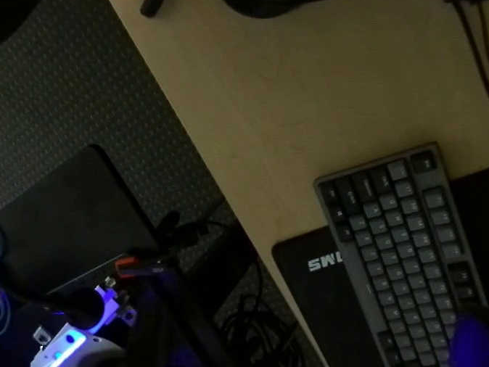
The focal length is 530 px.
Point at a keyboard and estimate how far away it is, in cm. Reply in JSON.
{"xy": [387, 199], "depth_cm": 55.1}
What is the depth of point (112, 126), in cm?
158.9
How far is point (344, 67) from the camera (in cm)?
54.3
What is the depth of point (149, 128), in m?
1.538
